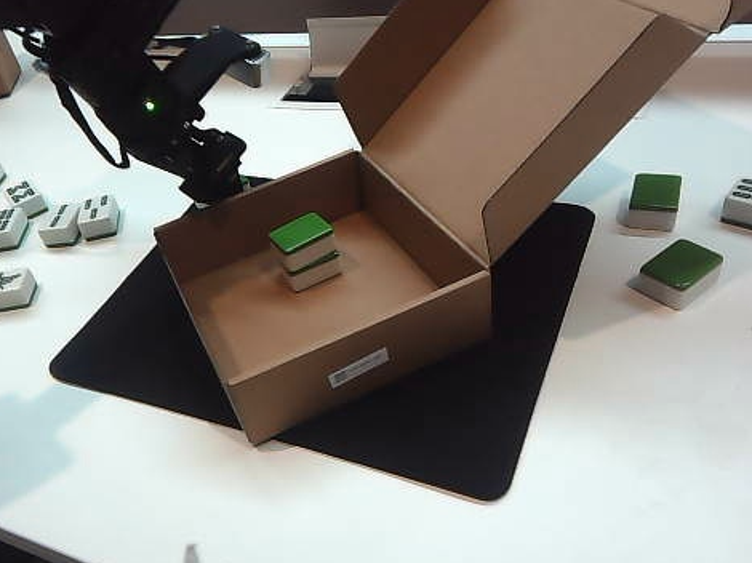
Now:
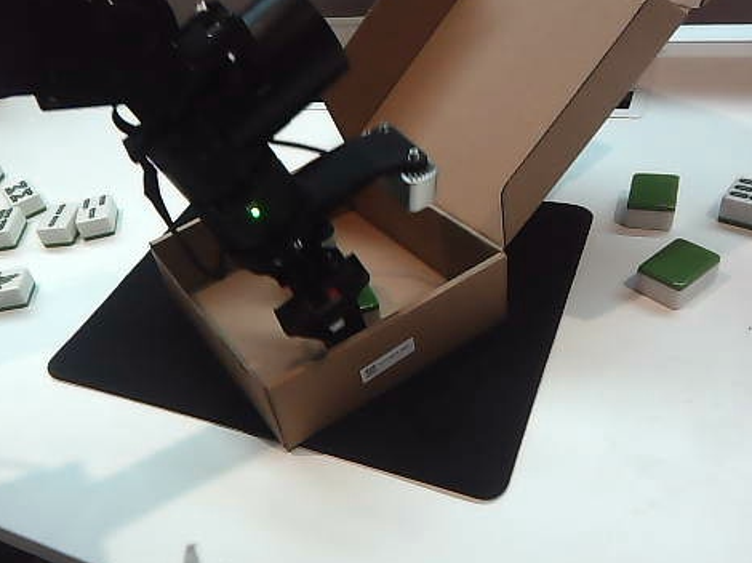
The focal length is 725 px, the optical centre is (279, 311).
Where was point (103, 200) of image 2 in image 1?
[104, 201]
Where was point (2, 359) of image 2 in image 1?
[2, 359]
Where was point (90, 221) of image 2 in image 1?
[92, 221]
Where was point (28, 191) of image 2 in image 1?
[29, 191]
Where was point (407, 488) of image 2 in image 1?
[407, 489]
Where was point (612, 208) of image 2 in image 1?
[614, 209]
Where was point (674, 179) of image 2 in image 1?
[676, 180]
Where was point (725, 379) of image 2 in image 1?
[727, 381]
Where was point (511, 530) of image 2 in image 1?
[511, 531]
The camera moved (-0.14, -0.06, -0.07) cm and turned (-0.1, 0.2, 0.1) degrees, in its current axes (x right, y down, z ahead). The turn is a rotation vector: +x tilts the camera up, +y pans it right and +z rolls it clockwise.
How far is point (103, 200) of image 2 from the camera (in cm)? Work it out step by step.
Match in image 1: (104, 201)
Lens distortion: small
Corrected for the turn = (104, 201) rotated by (0.1, -0.2, -0.1) degrees = (101, 200)
Parallax in x = 101 − 103 = -2 px, too small to triangulate
Estimated depth ≈ 72.5 cm
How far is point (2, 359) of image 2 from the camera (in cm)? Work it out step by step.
Match in image 1: (2, 359)
Lens distortion: small
Corrected for the turn = (2, 359) rotated by (0.1, -0.2, -0.1) degrees = (-1, 358)
Parallax in x = -1 − 2 = -3 px, too small to triangulate
Estimated depth ≈ 61.1 cm
